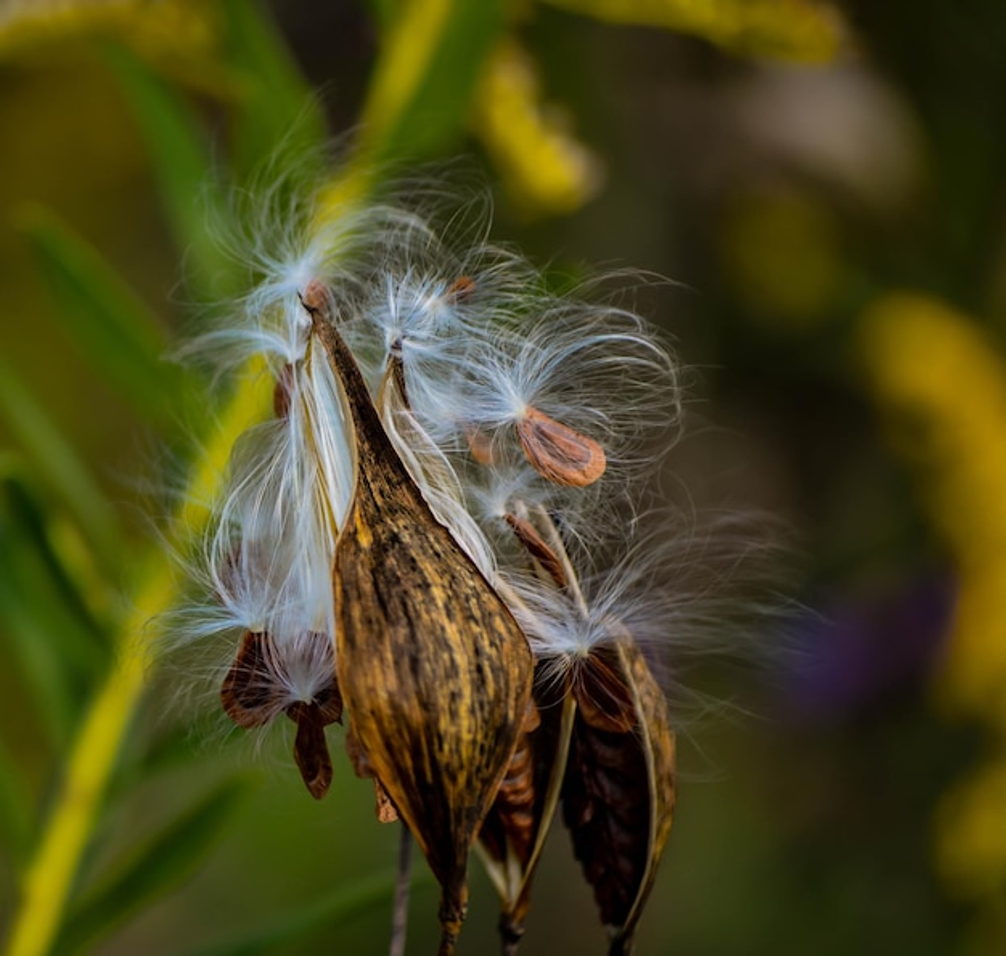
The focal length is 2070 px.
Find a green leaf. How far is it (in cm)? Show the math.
Location: (177, 166)
Opposite edges: (116, 44), (222, 294)
Size in pixels = √((222 − 116)² + (294 − 44)²) = 272 px
Real size ≈ 2.8 cm
Distance = focal length × real size / size in pixels = 2070 × 2.8 / 272 = 21.3 cm
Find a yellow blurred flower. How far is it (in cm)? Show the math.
Location: (531, 137)
Opposite edges: (489, 61), (571, 211)
Size in pixels = √((571 − 489)² + (211 − 61)²) = 171 px
Real size ≈ 1.8 cm
Distance = focal length × real size / size in pixels = 2070 × 1.8 / 171 = 21.8 cm
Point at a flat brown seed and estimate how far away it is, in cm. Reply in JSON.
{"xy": [249, 685], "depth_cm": 15.4}
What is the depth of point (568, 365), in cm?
17.4
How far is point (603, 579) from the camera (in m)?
0.17
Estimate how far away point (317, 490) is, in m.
0.16
